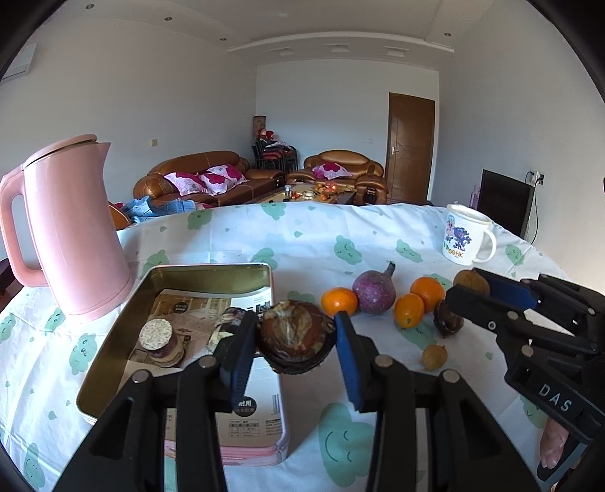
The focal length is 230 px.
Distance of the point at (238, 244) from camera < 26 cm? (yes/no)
no
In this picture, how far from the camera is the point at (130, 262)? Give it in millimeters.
approx. 319 mm
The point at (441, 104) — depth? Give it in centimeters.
approx. 279.3 cm
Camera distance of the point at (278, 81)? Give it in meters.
approx. 3.548 m
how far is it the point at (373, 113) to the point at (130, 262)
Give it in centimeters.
approx. 438.1 cm
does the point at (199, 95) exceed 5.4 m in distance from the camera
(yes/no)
no
